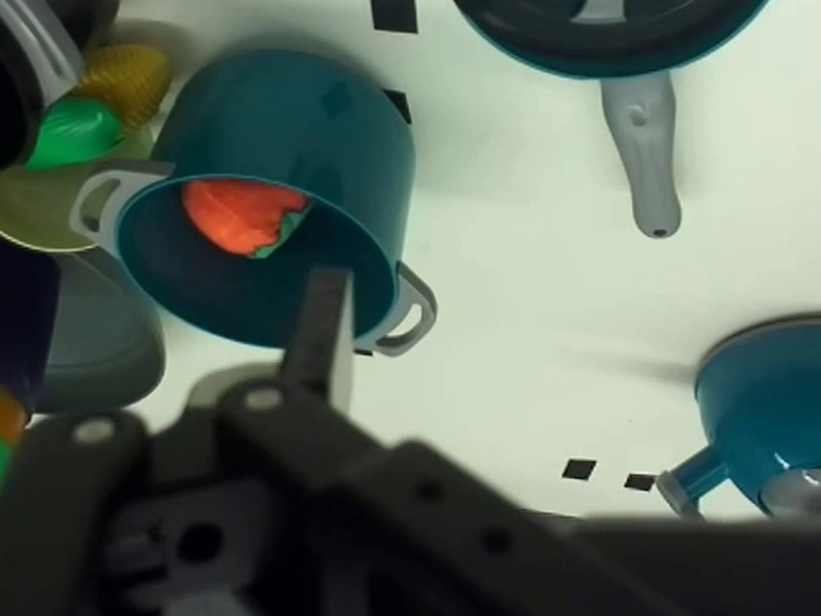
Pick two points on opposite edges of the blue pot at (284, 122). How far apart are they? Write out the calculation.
True size ≈ 12.9 cm
Edges: (195, 325), (392, 105)
Size in pixels = sqrt((392 - 195)^2 + (325 - 105)^2) = 295 px
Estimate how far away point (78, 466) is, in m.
0.102
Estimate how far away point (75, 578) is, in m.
0.087
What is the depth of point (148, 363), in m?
0.569
